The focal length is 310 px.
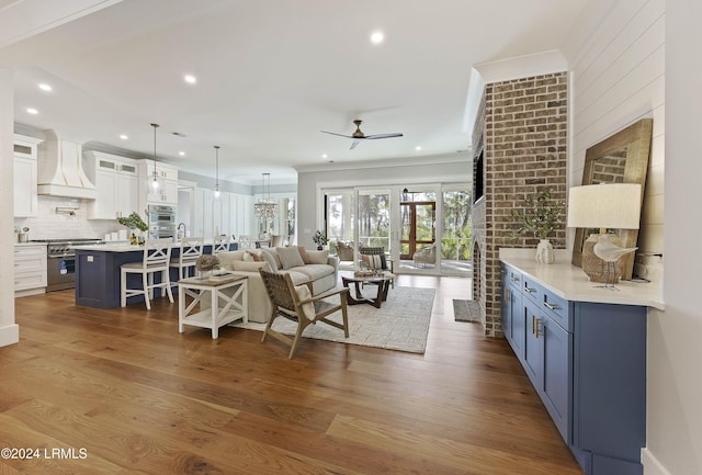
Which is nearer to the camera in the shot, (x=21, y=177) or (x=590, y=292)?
(x=590, y=292)

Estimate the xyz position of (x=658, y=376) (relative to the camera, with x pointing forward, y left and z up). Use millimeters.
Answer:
(1408, -1403, -635)

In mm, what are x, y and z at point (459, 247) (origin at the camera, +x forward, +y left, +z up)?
(7656, -2679, -245)

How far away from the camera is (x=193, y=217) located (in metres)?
8.95

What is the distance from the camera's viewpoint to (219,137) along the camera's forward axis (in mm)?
5945

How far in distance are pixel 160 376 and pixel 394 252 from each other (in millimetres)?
6164

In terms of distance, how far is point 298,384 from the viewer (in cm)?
233

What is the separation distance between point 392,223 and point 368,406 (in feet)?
20.3

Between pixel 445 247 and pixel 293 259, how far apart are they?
419 centimetres

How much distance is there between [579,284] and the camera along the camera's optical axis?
5.86ft

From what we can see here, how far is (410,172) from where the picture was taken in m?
7.81

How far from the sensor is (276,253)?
16.4 feet

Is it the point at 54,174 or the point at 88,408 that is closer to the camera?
the point at 88,408

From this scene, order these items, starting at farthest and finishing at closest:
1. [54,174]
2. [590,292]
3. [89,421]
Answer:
[54,174] → [89,421] → [590,292]

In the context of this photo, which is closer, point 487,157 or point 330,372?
point 330,372

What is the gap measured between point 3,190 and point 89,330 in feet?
5.44

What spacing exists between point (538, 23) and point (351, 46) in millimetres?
1630

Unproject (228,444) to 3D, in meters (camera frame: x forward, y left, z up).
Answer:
(1.69, 0.67, -1.13)

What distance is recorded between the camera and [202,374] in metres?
2.49

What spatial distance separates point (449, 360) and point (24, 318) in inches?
203

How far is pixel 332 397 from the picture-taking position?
2.16 meters

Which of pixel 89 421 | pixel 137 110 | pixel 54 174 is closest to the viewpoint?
pixel 89 421

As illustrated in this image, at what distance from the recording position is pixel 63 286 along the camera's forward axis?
5711 mm
